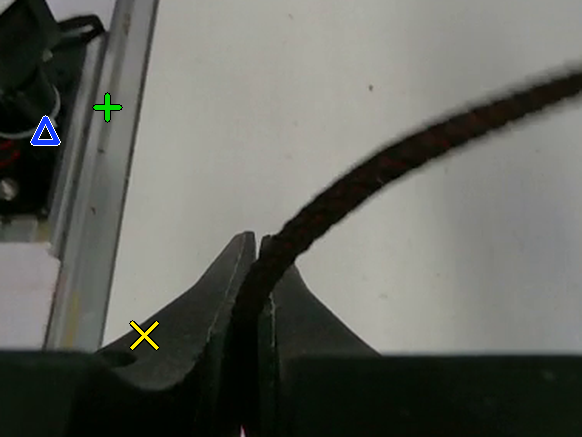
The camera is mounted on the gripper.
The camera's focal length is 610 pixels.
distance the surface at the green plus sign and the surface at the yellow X The actual distance between the surface at the green plus sign and the surface at the yellow X is close to 19.7 inches.
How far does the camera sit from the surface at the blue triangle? Relative to the camera, the surface at the blue triangle sits at a depth of 20.1 inches.
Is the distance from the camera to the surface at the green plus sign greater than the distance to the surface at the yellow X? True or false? True
